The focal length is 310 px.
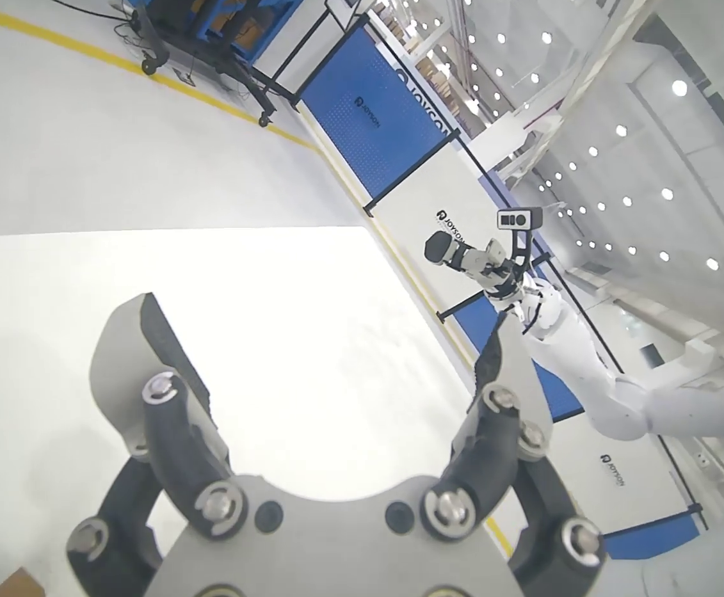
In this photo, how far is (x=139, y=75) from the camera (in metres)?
1.45

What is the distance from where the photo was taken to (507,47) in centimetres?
522.3

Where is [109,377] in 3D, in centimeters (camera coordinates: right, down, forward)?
(-6.5, 2.0, 7.2)

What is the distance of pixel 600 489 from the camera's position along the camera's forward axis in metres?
3.05

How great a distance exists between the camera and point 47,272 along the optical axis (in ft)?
0.63

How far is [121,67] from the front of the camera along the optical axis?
1.37 meters

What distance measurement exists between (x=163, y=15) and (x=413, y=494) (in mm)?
2448

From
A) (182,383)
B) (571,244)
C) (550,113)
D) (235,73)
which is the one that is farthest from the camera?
(571,244)

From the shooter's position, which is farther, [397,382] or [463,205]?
[463,205]

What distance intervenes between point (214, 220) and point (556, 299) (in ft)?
4.34

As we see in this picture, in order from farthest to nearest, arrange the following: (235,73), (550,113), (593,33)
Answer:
(550,113), (593,33), (235,73)

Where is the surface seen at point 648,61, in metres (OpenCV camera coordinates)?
(3.651, -3.005, 3.733)

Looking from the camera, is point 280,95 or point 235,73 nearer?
point 235,73

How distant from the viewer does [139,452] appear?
7.1cm

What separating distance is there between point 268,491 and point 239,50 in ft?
10.90

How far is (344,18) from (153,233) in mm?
3155

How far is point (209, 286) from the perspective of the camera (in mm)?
311

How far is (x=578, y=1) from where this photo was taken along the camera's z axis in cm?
368.6

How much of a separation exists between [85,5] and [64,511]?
2501 mm

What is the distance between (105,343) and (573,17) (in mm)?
5980

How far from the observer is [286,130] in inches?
110.07

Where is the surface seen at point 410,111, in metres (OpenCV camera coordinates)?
(0.483, -1.855, 3.038)

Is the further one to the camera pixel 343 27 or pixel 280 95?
pixel 280 95
